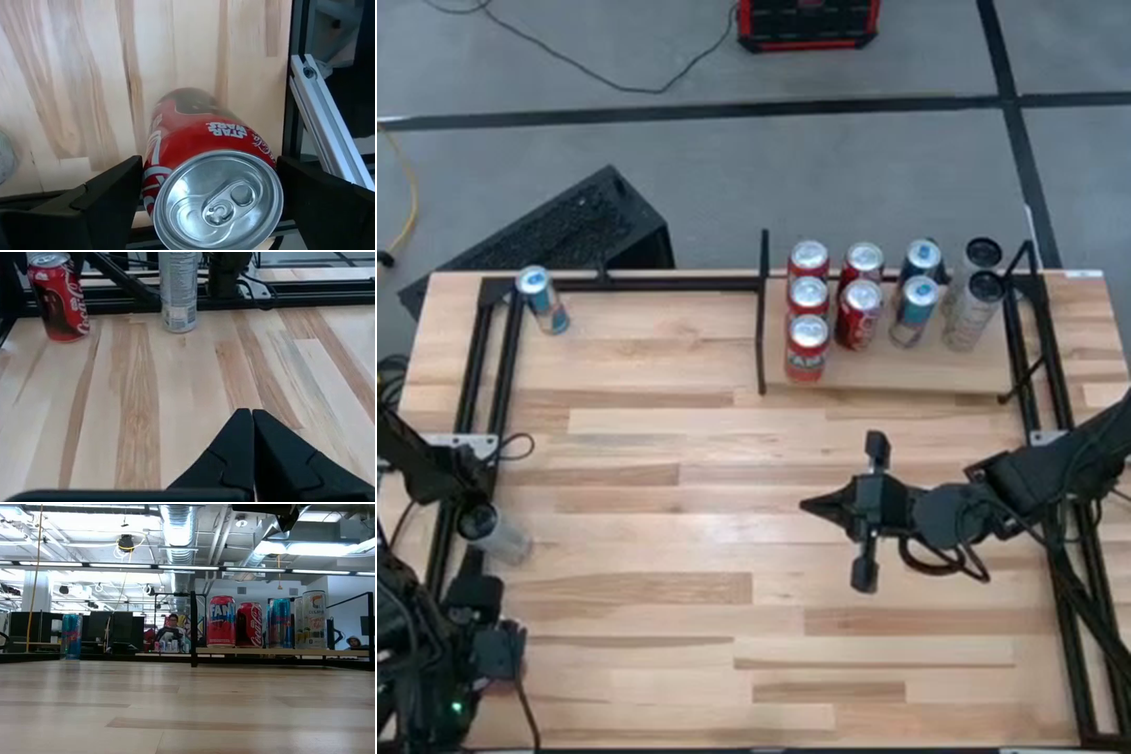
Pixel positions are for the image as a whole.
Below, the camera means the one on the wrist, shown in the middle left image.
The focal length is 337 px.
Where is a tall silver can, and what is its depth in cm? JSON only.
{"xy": [179, 280], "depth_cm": 49.2}
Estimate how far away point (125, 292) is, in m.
0.61
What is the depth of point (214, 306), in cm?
61.2
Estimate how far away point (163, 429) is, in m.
0.39
